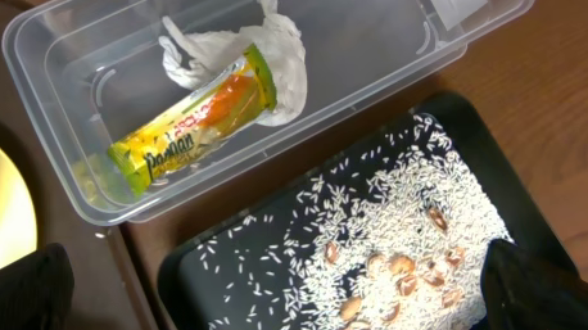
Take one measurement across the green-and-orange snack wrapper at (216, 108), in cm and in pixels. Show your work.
Physical size ≈ 13.1 cm
Opposite edges: (124, 174), (269, 71)
Size in the image = √((269 − 124)² + (174 − 71)²) = 178 px
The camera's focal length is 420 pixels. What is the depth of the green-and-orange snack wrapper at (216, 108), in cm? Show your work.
Distance from the camera = focal length × physical size ÷ size in the image = 420 × 13.1 ÷ 178 = 30.9 cm
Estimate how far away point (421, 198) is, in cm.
34.4
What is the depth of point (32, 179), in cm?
31.9
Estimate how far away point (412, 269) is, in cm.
33.3
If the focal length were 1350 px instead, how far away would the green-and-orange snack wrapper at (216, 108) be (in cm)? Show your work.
Distance from the camera = focal length × physical size ÷ size in the image = 1350 × 13.1 ÷ 178 = 99.4 cm
